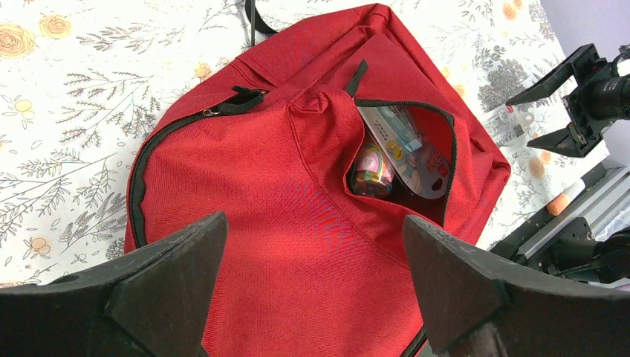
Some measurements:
1. What horizontal direction, left or right, takes the bag at column 250, row 148 to the zipper at column 371, row 103 in this picture?
Options: left | right
right
2. Moving the gripper 0.07 meters ahead, are its fingertips left short of the bag at column 250, row 148?
Options: No | Yes
Yes
